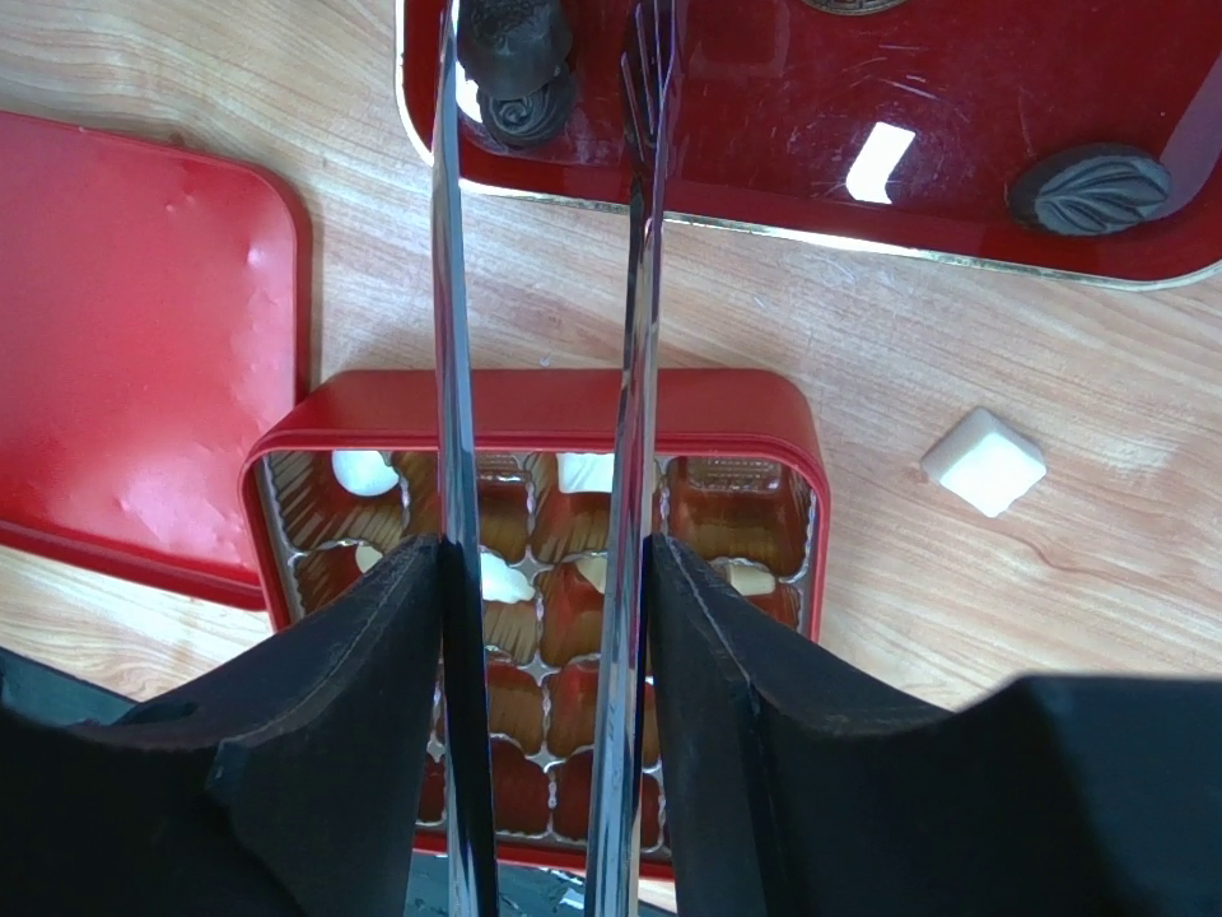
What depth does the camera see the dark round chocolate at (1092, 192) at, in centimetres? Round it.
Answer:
22 centimetres.
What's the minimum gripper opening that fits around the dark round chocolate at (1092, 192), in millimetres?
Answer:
23 millimetres.
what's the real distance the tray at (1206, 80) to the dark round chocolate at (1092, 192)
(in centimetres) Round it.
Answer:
4 centimetres.
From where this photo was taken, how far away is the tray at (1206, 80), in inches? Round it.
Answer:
8 inches.
